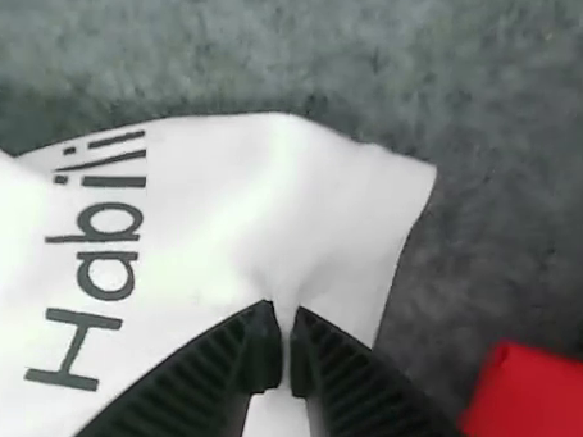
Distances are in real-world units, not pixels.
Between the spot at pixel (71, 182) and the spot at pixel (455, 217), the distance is 9.0 centimetres.
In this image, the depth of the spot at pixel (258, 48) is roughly 12.9 centimetres.
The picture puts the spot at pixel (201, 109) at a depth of 13.3 centimetres.
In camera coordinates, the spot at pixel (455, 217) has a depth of 14.1 centimetres.
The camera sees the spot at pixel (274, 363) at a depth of 12.4 centimetres.
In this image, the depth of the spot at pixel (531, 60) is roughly 13.0 centimetres.
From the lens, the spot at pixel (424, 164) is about 13.5 centimetres away.
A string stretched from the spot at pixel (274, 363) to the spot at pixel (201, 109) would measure 5.9 centimetres.
